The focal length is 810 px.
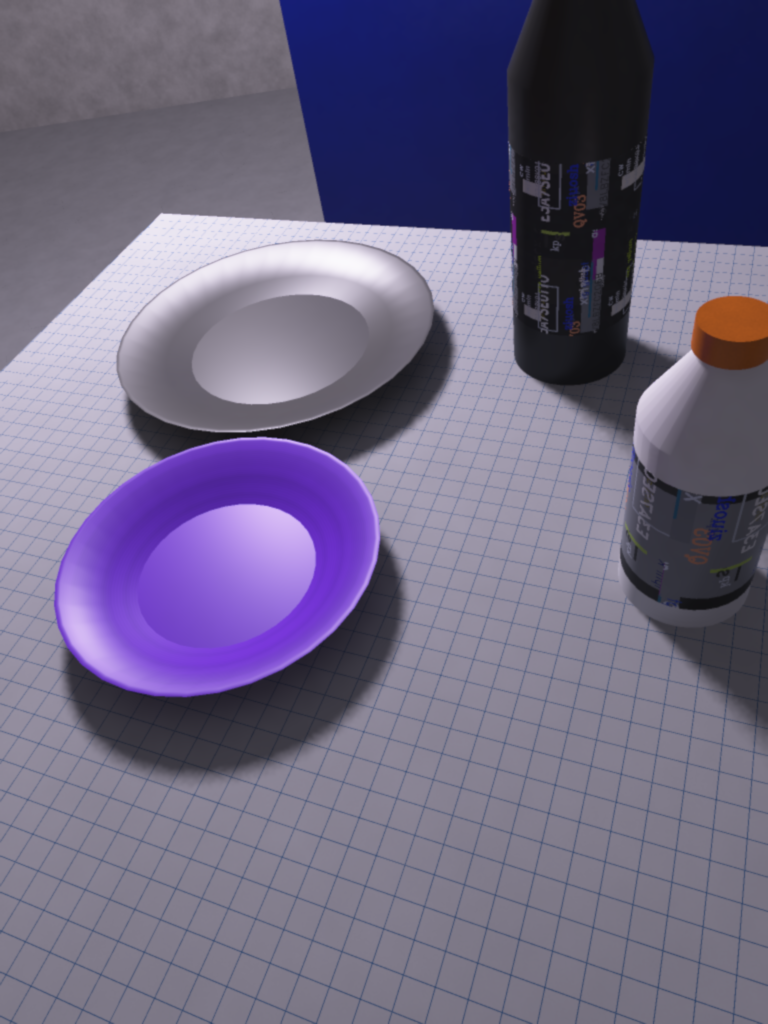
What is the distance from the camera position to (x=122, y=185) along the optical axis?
234.5 cm

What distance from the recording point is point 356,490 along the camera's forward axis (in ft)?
1.54

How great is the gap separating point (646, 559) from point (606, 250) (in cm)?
19.3

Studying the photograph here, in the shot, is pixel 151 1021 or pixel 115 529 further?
pixel 115 529

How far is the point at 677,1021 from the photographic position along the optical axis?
11.59 inches

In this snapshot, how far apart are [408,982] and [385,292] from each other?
18.41 inches

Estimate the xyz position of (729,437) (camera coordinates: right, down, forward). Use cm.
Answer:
(13.6, -2.9, 31.9)

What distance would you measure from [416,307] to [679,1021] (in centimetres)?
45.5

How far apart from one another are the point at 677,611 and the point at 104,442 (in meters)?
0.39

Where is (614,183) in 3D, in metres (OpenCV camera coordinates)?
(0.125, -0.179, 0.441)

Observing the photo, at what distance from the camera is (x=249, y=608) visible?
44.5 cm

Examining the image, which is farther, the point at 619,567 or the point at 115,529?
the point at 115,529

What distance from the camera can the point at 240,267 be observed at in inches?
26.31

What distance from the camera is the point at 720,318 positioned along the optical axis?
309 mm

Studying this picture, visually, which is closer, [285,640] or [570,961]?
[570,961]

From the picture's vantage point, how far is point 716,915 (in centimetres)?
31.6

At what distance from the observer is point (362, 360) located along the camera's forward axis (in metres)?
0.58
